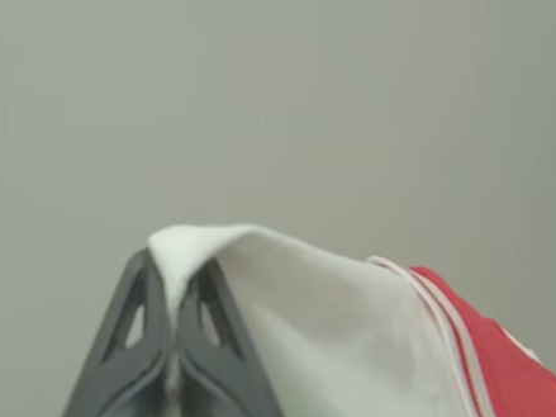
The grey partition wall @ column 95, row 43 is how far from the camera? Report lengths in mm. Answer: 382
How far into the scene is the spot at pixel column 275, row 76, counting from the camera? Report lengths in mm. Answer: 438
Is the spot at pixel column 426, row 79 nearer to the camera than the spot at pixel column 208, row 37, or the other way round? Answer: spot at pixel column 208, row 37
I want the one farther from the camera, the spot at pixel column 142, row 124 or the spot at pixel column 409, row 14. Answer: spot at pixel column 409, row 14
